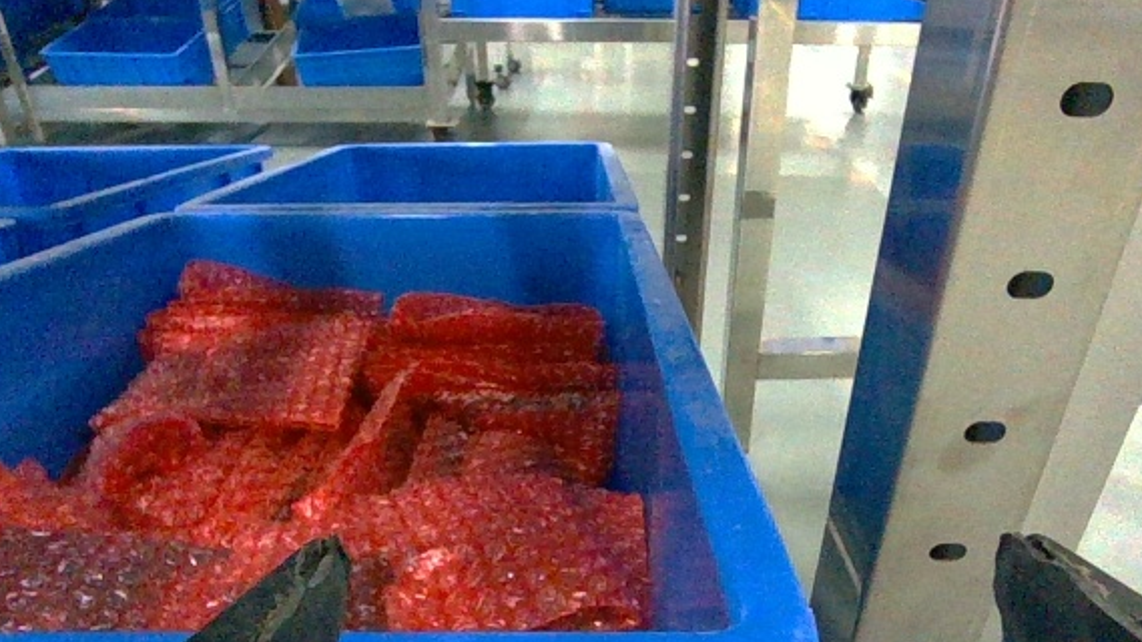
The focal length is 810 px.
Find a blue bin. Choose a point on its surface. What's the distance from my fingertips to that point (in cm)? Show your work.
Where the fingertips would meet: pixel (665, 572), depth ≈ 10.1 cm
Blue bin: pixel (444, 177), depth ≈ 101.6 cm
Ahead = object depth - fingertip depth = 101.6 - 10.1 = 91.5 cm
Right of the fingertips ≈ -19.6 cm
Down from the fingertips ≈ -28.9 cm
Distance = sqrt(ahead^2 + right^2 + down^2) = sqrt(91.5^2 + (-19.6)^2 + (-28.9)^2) = 97.9 cm
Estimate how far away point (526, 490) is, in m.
0.325
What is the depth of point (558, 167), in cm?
101.9
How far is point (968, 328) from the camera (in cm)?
22.7
